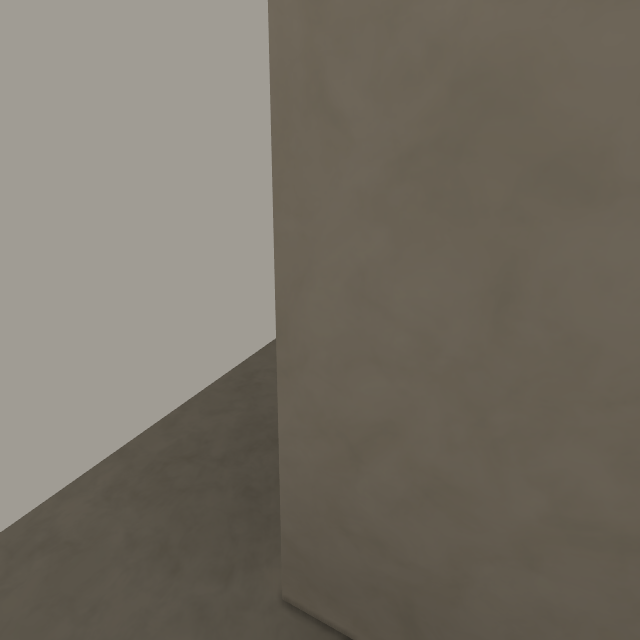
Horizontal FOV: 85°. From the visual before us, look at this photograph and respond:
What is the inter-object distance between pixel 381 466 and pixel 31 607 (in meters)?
1.86

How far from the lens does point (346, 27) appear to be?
31.00 inches

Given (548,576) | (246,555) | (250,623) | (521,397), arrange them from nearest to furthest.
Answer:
(521,397) < (548,576) < (250,623) < (246,555)

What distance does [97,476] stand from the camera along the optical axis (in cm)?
237.1

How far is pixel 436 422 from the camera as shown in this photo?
3.357 ft

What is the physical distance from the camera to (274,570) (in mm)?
1834

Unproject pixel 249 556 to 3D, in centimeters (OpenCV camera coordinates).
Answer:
(-38.4, 128.9, 189.8)

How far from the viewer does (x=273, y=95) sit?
90.9cm

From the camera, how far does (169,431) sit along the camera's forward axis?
9.199 feet

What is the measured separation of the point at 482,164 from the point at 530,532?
1.02 metres

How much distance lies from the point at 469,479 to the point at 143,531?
6.280 ft

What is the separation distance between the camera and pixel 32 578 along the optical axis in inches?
69.62

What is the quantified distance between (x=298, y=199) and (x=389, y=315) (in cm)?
41.3

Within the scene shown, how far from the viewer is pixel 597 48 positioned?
24.83 inches

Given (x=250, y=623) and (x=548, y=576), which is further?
(x=250, y=623)

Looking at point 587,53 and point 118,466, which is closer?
point 587,53

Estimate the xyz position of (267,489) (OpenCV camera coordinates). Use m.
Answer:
(-0.348, 1.123, 2.308)

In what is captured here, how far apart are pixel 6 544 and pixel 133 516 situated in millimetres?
635

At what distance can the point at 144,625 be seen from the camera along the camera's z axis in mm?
1597

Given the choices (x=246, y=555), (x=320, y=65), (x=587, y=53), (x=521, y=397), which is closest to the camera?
(x=587, y=53)

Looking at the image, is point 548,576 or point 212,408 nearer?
point 548,576

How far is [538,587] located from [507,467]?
0.43 m

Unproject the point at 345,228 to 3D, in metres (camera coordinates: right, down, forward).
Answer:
(0.069, -0.248, 0.945)
